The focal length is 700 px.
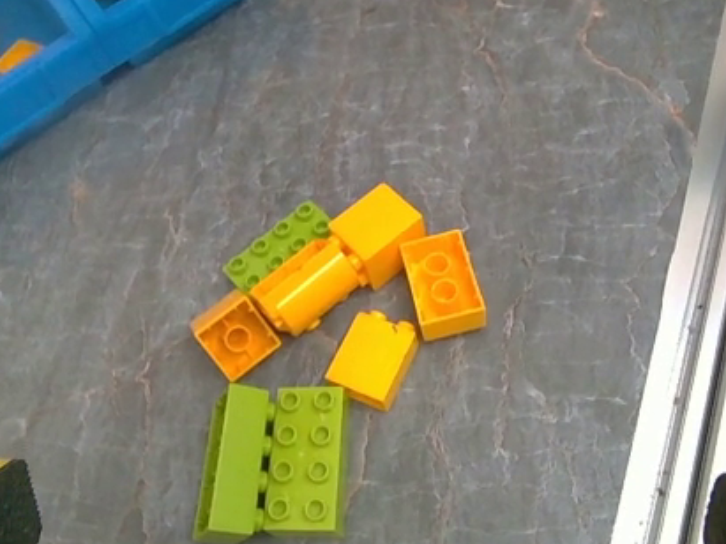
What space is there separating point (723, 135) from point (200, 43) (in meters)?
0.357

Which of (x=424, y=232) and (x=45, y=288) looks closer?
(x=424, y=232)

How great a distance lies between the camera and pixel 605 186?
0.378m

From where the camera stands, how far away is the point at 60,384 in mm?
377

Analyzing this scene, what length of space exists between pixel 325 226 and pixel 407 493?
0.487 ft

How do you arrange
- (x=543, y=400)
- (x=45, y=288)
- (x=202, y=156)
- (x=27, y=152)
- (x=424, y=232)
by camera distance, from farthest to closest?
(x=27, y=152)
(x=202, y=156)
(x=45, y=288)
(x=424, y=232)
(x=543, y=400)

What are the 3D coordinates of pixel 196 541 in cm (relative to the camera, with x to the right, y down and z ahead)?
(-7.5, 12.2, 32.1)

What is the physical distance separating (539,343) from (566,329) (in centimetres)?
1.5

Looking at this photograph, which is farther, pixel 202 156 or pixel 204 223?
pixel 202 156

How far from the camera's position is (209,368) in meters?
0.366

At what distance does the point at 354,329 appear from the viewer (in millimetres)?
344

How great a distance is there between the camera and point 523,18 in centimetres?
45.6

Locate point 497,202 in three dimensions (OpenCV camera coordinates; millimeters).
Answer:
(75, -39, 386)

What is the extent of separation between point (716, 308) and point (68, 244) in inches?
14.44

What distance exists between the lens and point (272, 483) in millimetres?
308

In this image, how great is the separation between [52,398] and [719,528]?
35.5 cm

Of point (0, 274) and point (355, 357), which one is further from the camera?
point (0, 274)

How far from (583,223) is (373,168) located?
12.5 centimetres

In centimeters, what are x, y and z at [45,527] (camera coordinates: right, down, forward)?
(-15.3, 12.2, 33.8)

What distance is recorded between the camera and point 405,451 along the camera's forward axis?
32.5 centimetres

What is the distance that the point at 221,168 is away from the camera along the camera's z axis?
43.7 centimetres

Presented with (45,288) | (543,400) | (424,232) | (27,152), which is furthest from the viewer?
(27,152)

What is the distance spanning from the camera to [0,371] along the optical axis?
0.389 m
